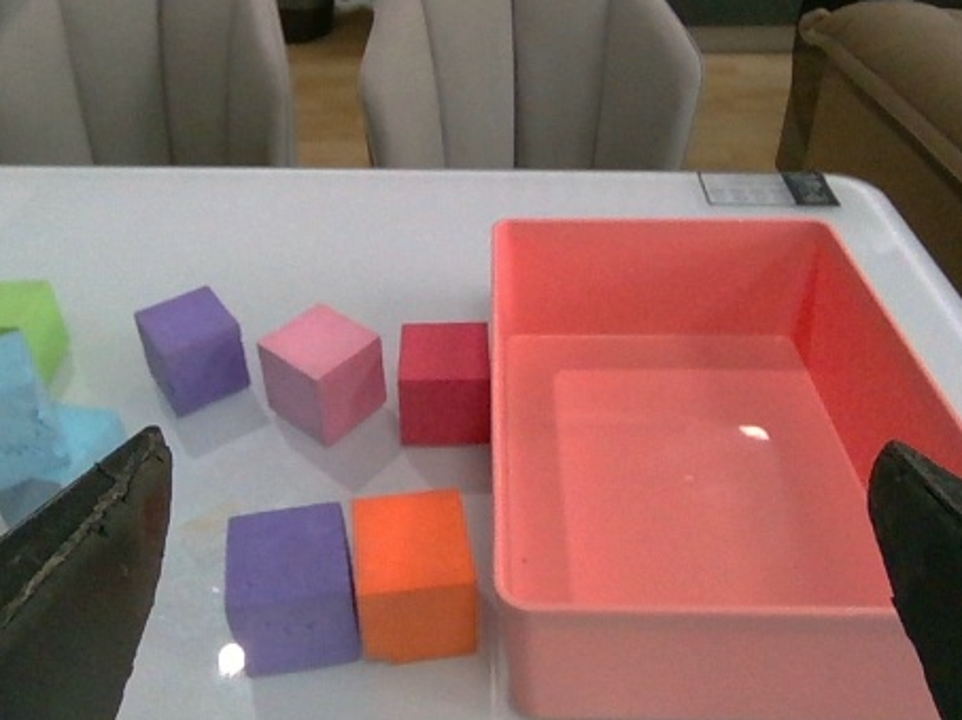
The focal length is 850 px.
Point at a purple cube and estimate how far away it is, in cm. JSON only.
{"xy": [287, 563], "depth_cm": 42.8}
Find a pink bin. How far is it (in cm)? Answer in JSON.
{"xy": [708, 381], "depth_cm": 62.9}
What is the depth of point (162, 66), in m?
1.20
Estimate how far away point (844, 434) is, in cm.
56.9
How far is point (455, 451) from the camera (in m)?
0.58
